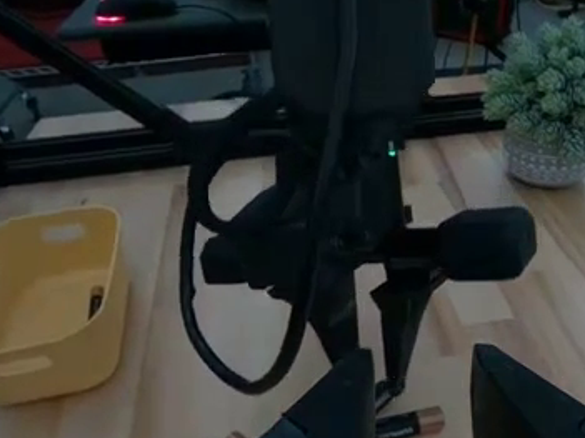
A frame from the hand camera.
If we moved the Duracell battery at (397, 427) instead of the camera, which way sideways would it need to go to be horizontally centred in the photo?
Left

Compared to the Duracell battery, is the yellow tray at (67, 308) more to the left or to the right in this photo?
Left

Picture-wise, does getting the Duracell battery to the yellow tray at (67, 308) require moving it down or up?
Up

